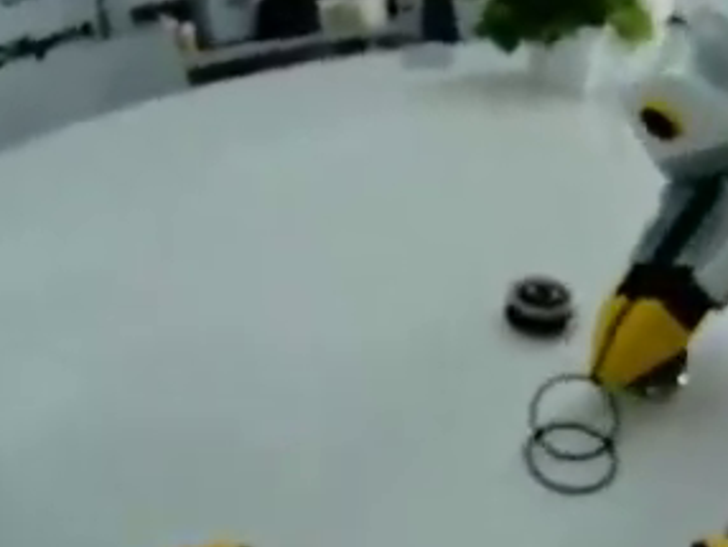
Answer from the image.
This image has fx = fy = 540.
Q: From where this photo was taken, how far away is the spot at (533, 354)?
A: 0.298 m.
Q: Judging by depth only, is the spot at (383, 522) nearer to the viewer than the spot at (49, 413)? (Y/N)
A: Y.
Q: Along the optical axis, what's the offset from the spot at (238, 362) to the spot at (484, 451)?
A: -0.072 m.
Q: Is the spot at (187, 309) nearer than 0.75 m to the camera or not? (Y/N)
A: Y.
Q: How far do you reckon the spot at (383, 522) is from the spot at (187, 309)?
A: 0.216 m.
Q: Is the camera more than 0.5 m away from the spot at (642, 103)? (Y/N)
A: N.
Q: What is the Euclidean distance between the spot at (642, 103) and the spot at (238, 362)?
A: 0.264 m.
